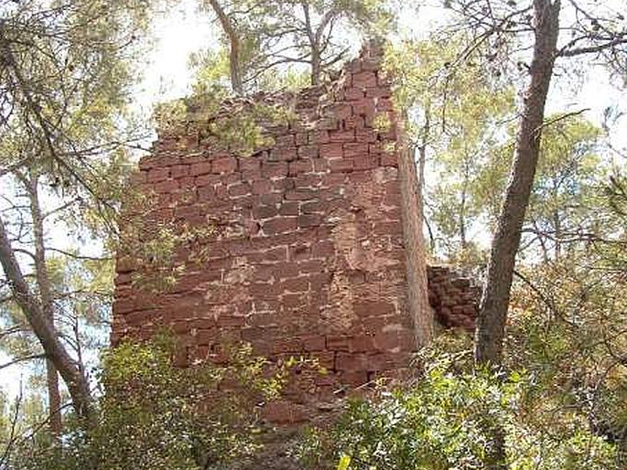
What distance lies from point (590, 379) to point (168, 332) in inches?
141

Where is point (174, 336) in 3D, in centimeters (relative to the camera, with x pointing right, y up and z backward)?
(-111, -81, -757)

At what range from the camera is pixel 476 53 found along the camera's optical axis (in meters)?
6.30

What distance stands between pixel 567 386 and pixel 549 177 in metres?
9.37

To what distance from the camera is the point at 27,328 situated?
11.3 metres

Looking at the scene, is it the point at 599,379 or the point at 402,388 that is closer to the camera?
the point at 599,379

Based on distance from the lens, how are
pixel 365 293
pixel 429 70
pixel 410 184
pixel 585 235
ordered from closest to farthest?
pixel 585 235
pixel 429 70
pixel 365 293
pixel 410 184

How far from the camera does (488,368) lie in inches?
224

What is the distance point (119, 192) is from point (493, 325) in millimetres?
2789

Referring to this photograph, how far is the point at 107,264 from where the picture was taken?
12.8 metres

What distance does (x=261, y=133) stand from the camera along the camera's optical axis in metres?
7.90

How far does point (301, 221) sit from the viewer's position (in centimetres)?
788

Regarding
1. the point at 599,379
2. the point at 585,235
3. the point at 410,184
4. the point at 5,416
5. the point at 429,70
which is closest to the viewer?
the point at 599,379

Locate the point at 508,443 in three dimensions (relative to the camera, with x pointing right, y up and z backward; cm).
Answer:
(102, -109, -494)

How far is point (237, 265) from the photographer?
7.94 m

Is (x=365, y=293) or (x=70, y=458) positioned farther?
(x=365, y=293)

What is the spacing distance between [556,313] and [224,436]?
2.21 metres

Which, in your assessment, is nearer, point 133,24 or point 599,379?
point 599,379

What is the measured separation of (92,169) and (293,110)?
2.18 meters

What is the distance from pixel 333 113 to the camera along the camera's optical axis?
26.5 ft

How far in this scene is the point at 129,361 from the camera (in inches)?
241

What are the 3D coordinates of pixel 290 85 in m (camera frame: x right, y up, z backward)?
(-0.35, 2.29, -14.56)

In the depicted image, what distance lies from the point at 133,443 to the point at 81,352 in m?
2.54
